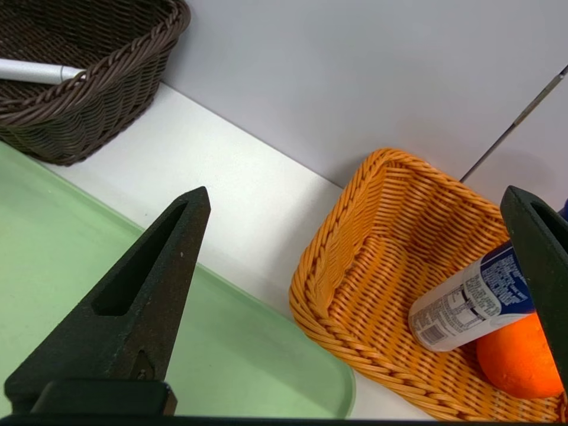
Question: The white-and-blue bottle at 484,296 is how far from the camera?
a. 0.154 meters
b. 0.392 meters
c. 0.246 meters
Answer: c.

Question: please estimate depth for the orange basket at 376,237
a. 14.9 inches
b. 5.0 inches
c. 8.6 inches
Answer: a.

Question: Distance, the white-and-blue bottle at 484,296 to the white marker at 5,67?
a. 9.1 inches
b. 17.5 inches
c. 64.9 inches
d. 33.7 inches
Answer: b.

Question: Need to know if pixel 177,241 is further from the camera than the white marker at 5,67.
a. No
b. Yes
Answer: a.

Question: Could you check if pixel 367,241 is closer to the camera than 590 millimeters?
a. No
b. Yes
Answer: b.

